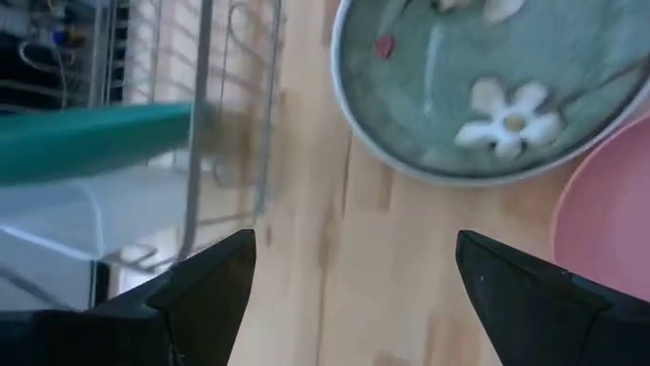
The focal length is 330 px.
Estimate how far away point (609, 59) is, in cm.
20.7
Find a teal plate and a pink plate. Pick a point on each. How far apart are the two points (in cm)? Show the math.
Teal plate: pixel (572, 45), depth ≈ 22.0 cm
Pink plate: pixel (601, 223), depth ≈ 22.1 cm
Difference in the image plane ≈ 12.2 cm
Depth difference = 22.1 - 22.0 = 0.1 cm
Total distance = √(difference in the image plane² + depth difference²) = √(12.2² + 0.1²) = 12.2 cm
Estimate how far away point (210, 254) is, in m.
0.08
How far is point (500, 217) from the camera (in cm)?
25.6
